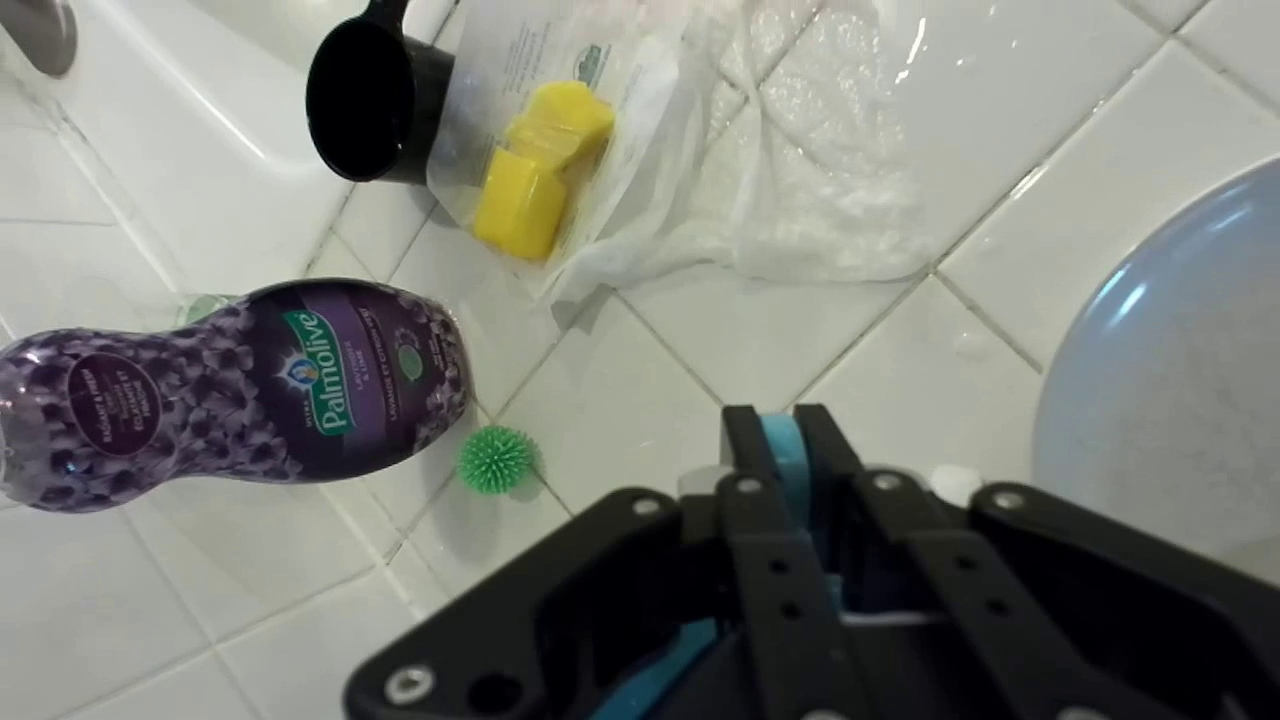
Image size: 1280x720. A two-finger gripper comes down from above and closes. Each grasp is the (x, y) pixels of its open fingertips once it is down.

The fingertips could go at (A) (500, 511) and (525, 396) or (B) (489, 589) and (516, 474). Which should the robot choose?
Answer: A

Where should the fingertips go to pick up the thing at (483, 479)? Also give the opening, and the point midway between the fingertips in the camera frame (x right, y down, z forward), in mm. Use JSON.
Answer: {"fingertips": [[501, 516], [524, 391]], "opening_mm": 77, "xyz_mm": [-74, 50, 412]}

